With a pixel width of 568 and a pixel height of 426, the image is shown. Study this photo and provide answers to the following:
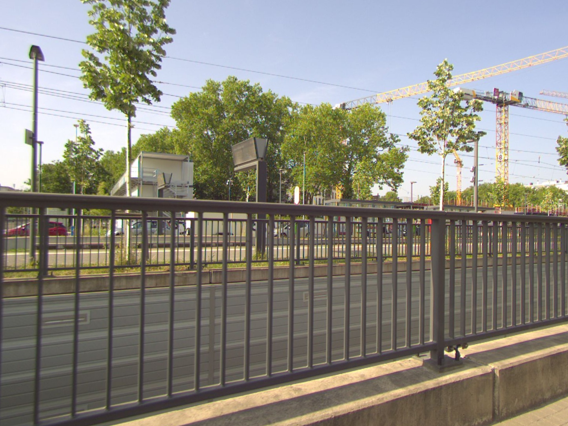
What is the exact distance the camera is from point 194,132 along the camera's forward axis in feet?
165

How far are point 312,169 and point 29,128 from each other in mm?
40460

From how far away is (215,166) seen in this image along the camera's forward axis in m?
53.9

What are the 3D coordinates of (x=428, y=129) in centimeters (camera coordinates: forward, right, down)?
(1372, 514, -286)

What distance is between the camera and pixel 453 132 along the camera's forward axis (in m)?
12.3

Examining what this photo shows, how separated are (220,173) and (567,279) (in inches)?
2106

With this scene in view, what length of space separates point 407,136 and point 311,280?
739 cm

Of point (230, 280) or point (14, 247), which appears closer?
point (230, 280)

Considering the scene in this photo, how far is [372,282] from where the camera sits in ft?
32.1

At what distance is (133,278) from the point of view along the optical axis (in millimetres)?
6890

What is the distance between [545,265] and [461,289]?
8996 mm

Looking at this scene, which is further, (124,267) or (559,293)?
(124,267)

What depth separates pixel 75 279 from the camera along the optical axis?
21.2ft

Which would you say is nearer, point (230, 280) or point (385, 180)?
point (230, 280)

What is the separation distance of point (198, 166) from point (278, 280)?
46.2 meters

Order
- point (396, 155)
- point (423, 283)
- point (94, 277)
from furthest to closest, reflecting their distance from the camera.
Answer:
point (396, 155), point (423, 283), point (94, 277)

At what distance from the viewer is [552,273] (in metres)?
3.42

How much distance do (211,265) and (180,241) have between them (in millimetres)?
12371

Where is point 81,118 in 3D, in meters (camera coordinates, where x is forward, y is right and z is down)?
(21.72, -11.37, -5.08)

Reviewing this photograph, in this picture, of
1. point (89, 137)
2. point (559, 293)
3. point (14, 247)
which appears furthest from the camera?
point (89, 137)

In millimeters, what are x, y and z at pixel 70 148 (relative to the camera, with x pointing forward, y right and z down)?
(21354, -11768, -3429)

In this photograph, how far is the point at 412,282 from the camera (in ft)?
34.4

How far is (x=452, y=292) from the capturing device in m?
11.3
